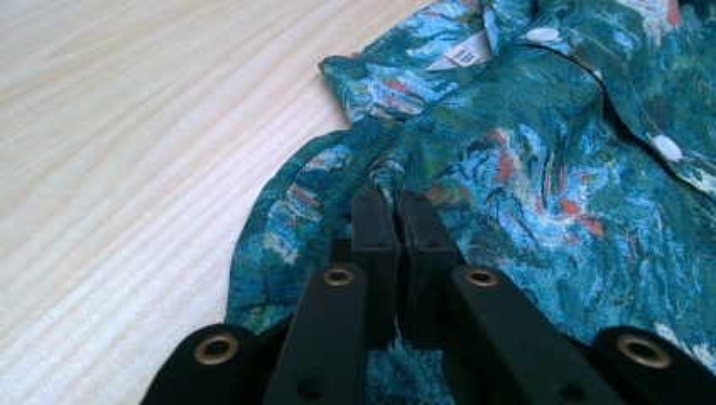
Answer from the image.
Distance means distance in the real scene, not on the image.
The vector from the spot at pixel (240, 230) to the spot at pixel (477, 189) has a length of nine centimetres.
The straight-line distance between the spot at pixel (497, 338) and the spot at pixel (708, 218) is fourteen centimetres.
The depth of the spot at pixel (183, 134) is sixteen centimetres.
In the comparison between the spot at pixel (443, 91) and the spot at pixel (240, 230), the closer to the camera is the spot at pixel (240, 230).
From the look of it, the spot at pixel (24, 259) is thirteen centimetres from the camera.
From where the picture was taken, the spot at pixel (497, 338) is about six centimetres away.
